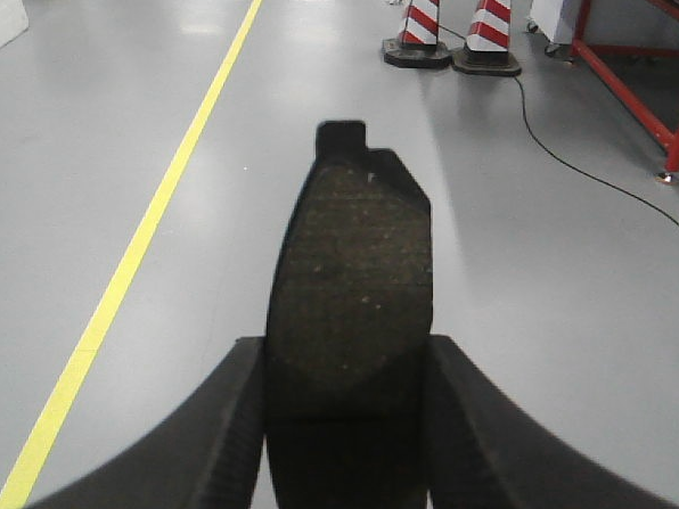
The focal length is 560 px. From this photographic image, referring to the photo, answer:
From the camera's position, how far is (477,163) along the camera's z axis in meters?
2.237

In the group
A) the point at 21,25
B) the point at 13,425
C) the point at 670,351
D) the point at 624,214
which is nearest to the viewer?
the point at 13,425

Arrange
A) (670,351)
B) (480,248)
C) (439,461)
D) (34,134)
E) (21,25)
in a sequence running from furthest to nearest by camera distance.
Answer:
1. (21,25)
2. (34,134)
3. (480,248)
4. (670,351)
5. (439,461)

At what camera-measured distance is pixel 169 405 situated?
1.276 meters

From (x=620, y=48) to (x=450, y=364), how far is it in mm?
3667

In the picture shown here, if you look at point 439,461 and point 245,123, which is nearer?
point 439,461

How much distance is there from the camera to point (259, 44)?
3.151m

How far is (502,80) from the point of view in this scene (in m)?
2.952

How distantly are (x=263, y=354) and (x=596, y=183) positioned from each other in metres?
2.292

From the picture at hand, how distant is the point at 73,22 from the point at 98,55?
0.594 metres

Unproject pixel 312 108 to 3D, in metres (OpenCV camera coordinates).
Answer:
(-0.122, -0.663, 2.536)

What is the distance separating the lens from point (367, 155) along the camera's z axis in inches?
4.93

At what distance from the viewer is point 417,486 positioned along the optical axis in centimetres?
12.6

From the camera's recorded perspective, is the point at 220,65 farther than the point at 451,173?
Yes

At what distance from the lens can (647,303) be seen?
1636 mm

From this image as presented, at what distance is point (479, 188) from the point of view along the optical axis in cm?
208.5

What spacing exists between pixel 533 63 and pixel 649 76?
610 millimetres

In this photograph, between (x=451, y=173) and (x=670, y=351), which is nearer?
(x=670, y=351)

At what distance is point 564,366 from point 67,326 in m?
1.266

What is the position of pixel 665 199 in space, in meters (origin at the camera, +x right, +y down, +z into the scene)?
(1.207, -0.203, 2.085)

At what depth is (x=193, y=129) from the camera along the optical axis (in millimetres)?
2321

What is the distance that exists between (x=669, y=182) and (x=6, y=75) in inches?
115.14

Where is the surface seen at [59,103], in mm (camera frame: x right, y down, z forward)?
(-1207, -656, 2437)
